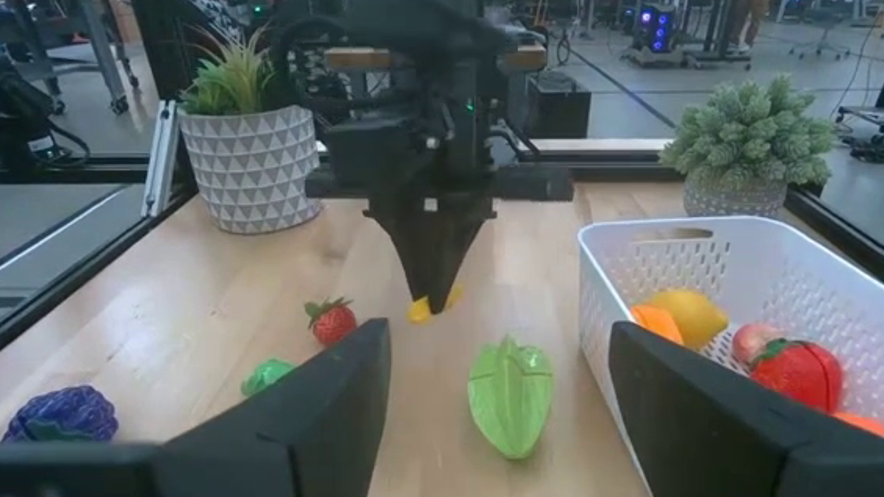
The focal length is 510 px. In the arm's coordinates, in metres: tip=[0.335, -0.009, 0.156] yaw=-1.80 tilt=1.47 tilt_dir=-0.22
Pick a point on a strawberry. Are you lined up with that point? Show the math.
Strawberry: pixel (332, 318)
Spot straight below the gripper: below the picture
Offset right in the picture ≈ -0.101 m
Offset up in the picture ≈ 0.221 m
Picture right, in the arm's axes = (cos(yaw), sin(yaw)) = (cos(-1.80), sin(-1.80)) = (-0.227, -0.974)
Picture up, in the arm's axes = (-sin(yaw), cos(yaw)) = (0.974, -0.227)
Move = offset right · picture right + offset up · picture up = -0.101 · (-0.227, -0.974) + 0.221 · (0.974, -0.227) = (0.238, 0.048) m
New position = tip + move = (0.335, -0.009) + (0.238, 0.048) = (0.573, 0.039) m
Distance to move = √(0.238² + 0.048²) = 0.243 m
Lined up (within 0.02 m)? 0.243 ≥ 0.02, so no
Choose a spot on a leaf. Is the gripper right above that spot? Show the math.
Leaf: pixel (512, 372)
Spot straight below the gripper: below the picture
Offset right in the picture ≈ 0.021 m
Offset up in the picture ≈ 0.149 m
Picture right, in the arm's axes = (cos(yaw), sin(yaw)) = (cos(-1.80), sin(-1.80)) = (-0.227, -0.974)
Picture up, in the arm's axes = (-sin(yaw), cos(yaw)) = (0.974, -0.227)
Move = offset right · picture right + offset up · picture up = 0.021 · (-0.227, -0.974) + 0.149 · (0.974, -0.227) = (0.140, -0.054) m
New position = tip + move = (0.335, -0.009) + (0.140, -0.054) = (0.475, -0.063) m
Distance to move = √(0.140² + (-0.054)²) = 0.150 m
Lined up (within 0.02 m)? 0.150 ≥ 0.02, so no
